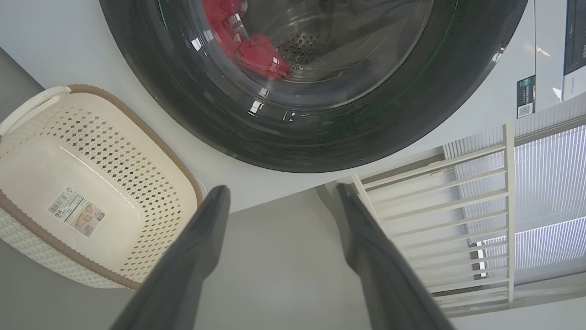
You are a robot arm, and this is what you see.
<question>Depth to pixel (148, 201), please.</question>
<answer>519 mm.</answer>
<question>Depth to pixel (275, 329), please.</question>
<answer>814 mm.</answer>
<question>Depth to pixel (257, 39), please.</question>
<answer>415 mm.</answer>
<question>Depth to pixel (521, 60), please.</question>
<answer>348 mm.</answer>
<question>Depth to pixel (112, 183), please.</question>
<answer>492 mm.</answer>
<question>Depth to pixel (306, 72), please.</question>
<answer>424 mm.</answer>
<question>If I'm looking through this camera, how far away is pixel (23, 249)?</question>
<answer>289 mm.</answer>
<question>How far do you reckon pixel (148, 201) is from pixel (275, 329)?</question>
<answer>562 mm.</answer>
